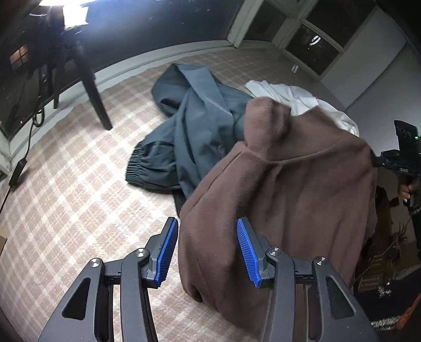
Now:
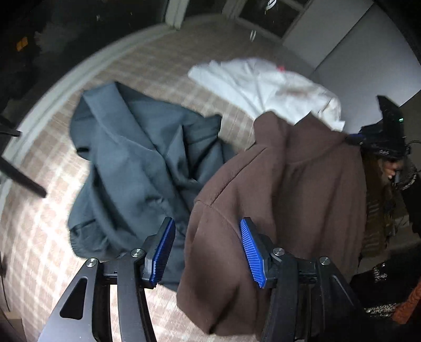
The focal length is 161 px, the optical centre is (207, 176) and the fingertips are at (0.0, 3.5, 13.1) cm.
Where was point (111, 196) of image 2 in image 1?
[188, 133]
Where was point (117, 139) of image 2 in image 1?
[203, 99]
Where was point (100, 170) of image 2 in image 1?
[189, 113]
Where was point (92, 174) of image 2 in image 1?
[181, 113]
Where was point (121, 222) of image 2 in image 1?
[191, 153]
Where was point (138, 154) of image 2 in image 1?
[215, 112]
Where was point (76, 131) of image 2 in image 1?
[160, 89]
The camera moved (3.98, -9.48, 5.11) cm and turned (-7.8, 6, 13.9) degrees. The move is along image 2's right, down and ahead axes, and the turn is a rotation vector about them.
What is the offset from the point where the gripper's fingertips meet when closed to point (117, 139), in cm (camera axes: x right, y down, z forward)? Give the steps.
Match in image 1: (203, 99)
Lens distortion: too large to triangulate
Depth ≈ 13.6 cm
Right of the camera ≈ -8.7 cm
Down from the camera ≈ -3.5 cm
From the fingertips = (right, down, depth) - fingertips = (-8.7, -3.5, 13.6) - (0.0, 3.5, 13.1) = (-8.7, -7.0, 0.5) cm
Would the fingertips close on that exact spot? no
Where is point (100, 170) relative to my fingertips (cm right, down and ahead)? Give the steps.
Match in image 1: (189, 113)
Lens distortion: large, but it mostly cancels out here
Without the rotation = (189, 113) rotated by (7.8, -6, -13.9) degrees = (151, 94)
Parallax in y = 94 - 170 = -76 px
Pixels from centre = 94 - 176 = -82 px
Depth = (focal length · move down - pixels from centre · move ahead) / parallax = (161 · (-9.48) - (-82) · 5.11) / (-76) = (-1526.28 - (-419.02)) / (-76) = -1107.26 / (-76) = 14.6 cm
Right of the camera ≈ -11.5 cm
Down from the camera ≈ -0.6 cm
From the fingertips = (right, down, depth) - fingertips = (-11.5, -0.6, 14.6) - (0.0, 3.5, 13.1) = (-11.5, -4.1, 1.5) cm
Would the fingertips close on that exact spot? no
